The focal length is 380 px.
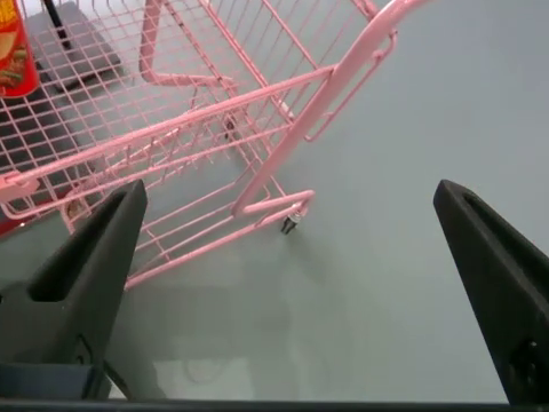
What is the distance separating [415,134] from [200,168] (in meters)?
0.765

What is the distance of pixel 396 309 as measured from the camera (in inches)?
43.31

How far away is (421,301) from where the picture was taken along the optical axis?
44.21 inches

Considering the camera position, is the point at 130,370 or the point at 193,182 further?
the point at 193,182

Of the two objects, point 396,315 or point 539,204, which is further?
point 539,204

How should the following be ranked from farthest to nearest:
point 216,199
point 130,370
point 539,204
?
point 539,204
point 216,199
point 130,370

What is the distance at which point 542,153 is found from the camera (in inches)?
56.58

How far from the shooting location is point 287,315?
3.379 feet

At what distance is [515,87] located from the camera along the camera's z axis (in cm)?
153.6

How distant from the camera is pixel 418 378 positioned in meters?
1.050

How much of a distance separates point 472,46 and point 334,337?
4.317 ft

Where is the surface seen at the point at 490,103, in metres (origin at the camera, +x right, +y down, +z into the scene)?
(0.826, -0.392, 1.475)

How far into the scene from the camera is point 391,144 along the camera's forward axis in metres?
1.297

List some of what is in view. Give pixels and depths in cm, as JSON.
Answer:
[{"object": "wheel", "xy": [288, 224], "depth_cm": 107.7}, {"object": "grey floor", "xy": [467, 103], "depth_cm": 144.5}]

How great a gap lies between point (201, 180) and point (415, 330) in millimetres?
750

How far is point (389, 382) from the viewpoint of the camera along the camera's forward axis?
1.027 meters

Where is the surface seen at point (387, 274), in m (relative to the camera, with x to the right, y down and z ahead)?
(0.336, 0.205, 1.134)

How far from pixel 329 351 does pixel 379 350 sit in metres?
0.142
